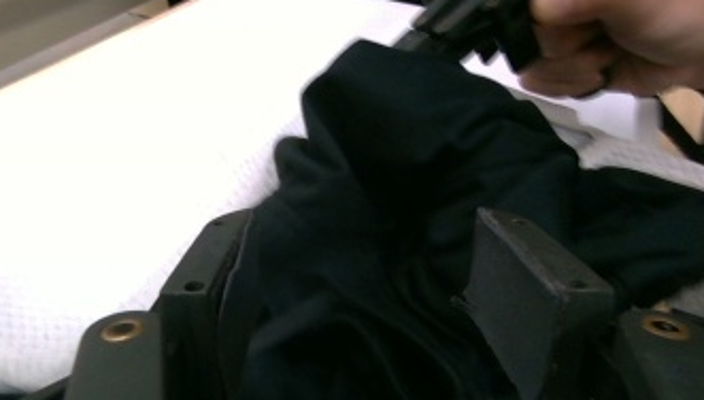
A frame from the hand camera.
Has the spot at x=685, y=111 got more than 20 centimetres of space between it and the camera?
Yep.
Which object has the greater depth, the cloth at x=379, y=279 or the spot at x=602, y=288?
The cloth at x=379, y=279 is the more distant one.
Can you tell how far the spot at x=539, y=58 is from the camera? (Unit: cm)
It's roughly 25.5 centimetres from the lens.
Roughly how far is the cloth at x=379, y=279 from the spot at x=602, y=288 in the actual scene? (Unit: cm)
Looks like 12.1 centimetres.
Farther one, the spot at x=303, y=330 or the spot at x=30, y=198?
the spot at x=30, y=198
